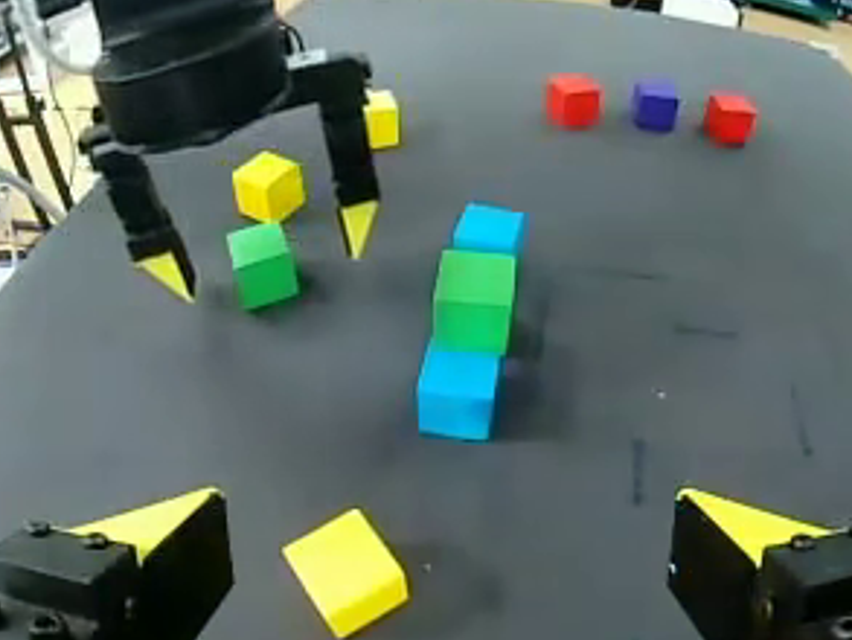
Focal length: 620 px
The depth at the blue cube at 457,391 is 24 centimetres.
In reality, the blue cube at 457,391 is 3 centimetres wide.
The true width of the green cube at 475,283 is 3 centimetres.
The vector from the purple cube at 658,103 to the green cube at 475,283 has a length of 28 centimetres.
Of the purple cube at 658,103 and the green cube at 475,283, the lower depth value goes to the green cube.
The depth of the yellow cube at 347,568 is 18 centimetres.
